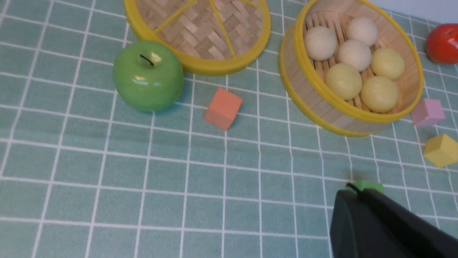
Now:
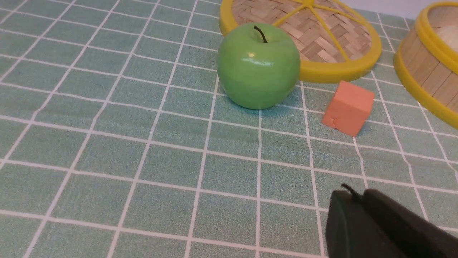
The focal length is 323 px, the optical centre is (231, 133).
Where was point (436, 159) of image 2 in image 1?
[282, 146]
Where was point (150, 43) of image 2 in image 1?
[55, 34]
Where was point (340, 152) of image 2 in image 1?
[212, 145]
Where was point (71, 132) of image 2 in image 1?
out of view
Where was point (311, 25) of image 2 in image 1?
[206, 18]
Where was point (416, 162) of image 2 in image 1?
[266, 151]
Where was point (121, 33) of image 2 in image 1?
[26, 22]
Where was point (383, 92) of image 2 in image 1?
[261, 83]
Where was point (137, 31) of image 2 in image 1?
[41, 18]
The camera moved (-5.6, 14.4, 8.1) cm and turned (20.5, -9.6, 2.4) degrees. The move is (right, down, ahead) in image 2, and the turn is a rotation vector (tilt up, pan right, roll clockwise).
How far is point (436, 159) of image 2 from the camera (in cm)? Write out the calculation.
In image 1: (282, 146)
Lens distortion: small
Corrected for the turn = (282, 146) rotated by (-20.5, 9.6, -2.4) degrees = (350, 269)
Parallax in y = 269 − 159 = 110 px
Pixels from centre = 269 − 133 = 136 px
Depth = (focal length × move down − pixels from centre × move ahead) ÷ parallax = (323 × 14.4 − 136 × 8.1) ÷ 110 = (4651.2 − 1101.6) ÷ 110 = 3549.6 ÷ 110 = 32.3 cm
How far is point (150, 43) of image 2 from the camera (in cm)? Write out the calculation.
In image 1: (55, 34)
Lens distortion: small
Corrected for the turn = (55, 34) rotated by (-20.5, 9.6, -2.4) degrees = (124, 161)
Parallax in y = 161 − 43 = 118 px
Pixels from centre = 161 − 133 = 28 px
Depth = (focal length × move down − pixels from centre × move ahead) ÷ parallax = (323 × 14.4 − 28 × 8.1) ÷ 118 = (4651.2 − 226.8) ÷ 118 = 4424.4 ÷ 118 = 37.5 cm
